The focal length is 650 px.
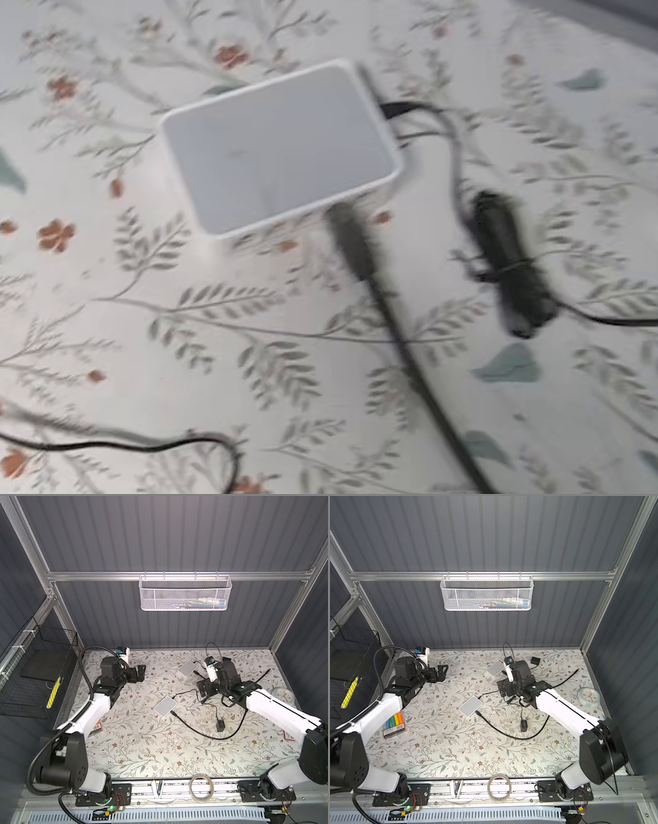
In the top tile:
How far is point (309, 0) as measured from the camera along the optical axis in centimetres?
38.9

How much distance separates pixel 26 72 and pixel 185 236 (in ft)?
0.402

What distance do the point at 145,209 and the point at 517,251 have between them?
176mm

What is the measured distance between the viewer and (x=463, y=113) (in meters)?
0.368

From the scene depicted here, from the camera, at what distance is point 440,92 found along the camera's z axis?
373 millimetres

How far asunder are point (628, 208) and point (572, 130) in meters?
0.048

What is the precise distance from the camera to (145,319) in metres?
0.286

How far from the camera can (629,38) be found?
0.416 metres

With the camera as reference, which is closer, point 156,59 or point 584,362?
point 584,362

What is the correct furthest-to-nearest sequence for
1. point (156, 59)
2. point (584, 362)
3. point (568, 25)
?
point (568, 25) → point (156, 59) → point (584, 362)

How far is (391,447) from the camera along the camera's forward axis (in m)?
0.278

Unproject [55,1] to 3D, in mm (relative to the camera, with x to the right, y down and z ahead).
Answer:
(-152, -124, 362)

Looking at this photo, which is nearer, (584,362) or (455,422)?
(455,422)

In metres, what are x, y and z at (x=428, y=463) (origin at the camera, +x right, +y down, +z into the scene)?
(0.041, 0.088, 0.278)

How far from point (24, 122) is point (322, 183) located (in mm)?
153

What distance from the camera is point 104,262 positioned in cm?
29.6

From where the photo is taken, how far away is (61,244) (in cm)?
29.6

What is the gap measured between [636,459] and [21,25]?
363 millimetres

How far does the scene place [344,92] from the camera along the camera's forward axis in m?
0.333

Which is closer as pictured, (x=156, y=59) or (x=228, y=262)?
(x=228, y=262)

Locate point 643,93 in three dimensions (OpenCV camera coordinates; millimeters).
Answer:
(167, -74, 393)

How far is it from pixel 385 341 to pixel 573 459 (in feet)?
0.308

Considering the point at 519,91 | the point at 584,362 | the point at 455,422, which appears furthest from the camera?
the point at 519,91
